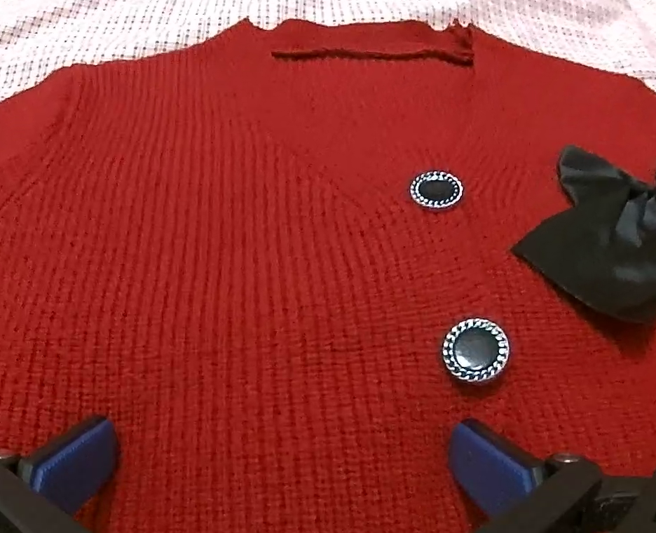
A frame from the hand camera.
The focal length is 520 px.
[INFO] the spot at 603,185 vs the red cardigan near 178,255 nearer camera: the red cardigan near 178,255
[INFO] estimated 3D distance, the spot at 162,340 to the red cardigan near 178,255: 1.5in
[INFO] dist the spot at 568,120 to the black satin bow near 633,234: 3.6in
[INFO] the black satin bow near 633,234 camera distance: 7.9in
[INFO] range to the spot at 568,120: 10.3in
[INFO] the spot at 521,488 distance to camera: 3.8in
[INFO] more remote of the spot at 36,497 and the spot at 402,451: the spot at 402,451
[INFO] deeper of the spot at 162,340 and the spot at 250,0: the spot at 250,0
